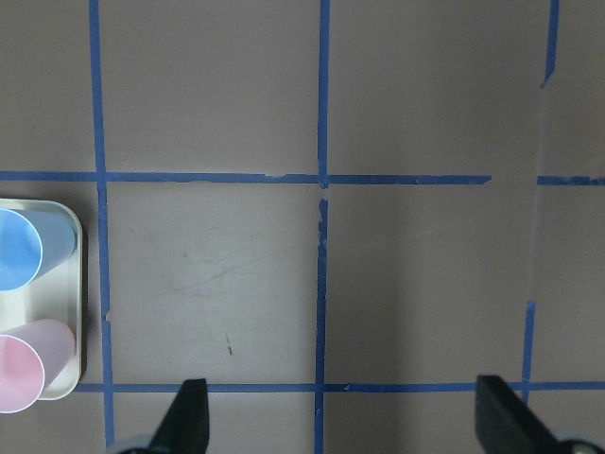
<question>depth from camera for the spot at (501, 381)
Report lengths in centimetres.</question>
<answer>14 centimetres</answer>
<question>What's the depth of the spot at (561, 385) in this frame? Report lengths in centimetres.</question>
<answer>51 centimetres</answer>
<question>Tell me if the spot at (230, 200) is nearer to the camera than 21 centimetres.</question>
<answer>No</answer>
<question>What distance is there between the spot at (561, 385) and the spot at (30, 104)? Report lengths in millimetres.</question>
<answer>675 millimetres</answer>
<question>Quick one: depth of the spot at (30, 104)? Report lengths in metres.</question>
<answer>0.46 metres</answer>
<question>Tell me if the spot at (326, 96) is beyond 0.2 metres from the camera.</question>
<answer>Yes</answer>
